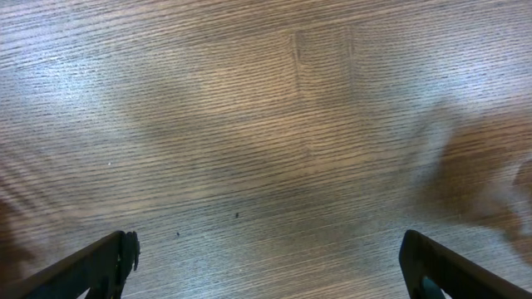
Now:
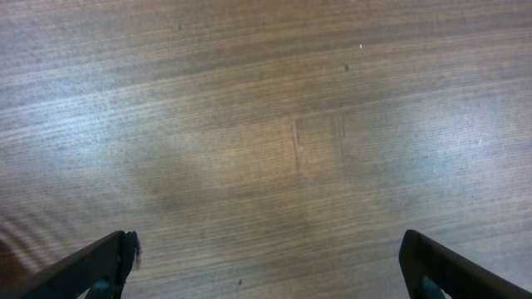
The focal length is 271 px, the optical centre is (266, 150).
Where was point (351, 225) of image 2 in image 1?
[357, 154]
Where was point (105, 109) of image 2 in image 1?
[68, 19]
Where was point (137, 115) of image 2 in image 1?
[108, 28]
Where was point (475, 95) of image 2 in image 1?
[511, 0]
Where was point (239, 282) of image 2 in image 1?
[236, 215]
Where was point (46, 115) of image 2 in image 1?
out of view
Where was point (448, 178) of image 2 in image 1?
[468, 101]
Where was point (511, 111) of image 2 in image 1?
out of view
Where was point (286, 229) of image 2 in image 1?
[286, 159]
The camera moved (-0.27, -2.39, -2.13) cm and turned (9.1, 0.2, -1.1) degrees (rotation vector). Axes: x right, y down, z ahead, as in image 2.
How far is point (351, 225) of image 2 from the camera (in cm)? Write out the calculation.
In image 1: (357, 154)
Lens distortion: small
With the camera's turn undone = (357, 154) rotated by (-9.1, -0.2, 1.1) degrees = (357, 199)
Shift in y = 199 - 225 = -26 px
Pixels from centre = 199 - 150 = 49 px
Depth = (focal length · move down - pixels from centre · move ahead) / shift = (271 · (-2.39) - 49 · (-2.13)) / (-26) = (-647.69 - (-104.37)) / (-26) = -543.32 / (-26) = 20.9 cm
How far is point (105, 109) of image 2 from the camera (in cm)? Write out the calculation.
In image 1: (68, 19)
Lens distortion: small
With the camera's turn undone = (68, 19) rotated by (-9.1, -0.2, 1.1) degrees = (81, 65)
Shift in y = 65 - 109 = -44 px
Pixels from centre = 65 - 150 = -85 px
Depth = (focal length · move down - pixels from centre · move ahead) / shift = (271 · (-2.39) - (-85) · (-2.13)) / (-44) = (-647.69 - 181.05) / (-44) = -828.74 / (-44) = 18.8 cm
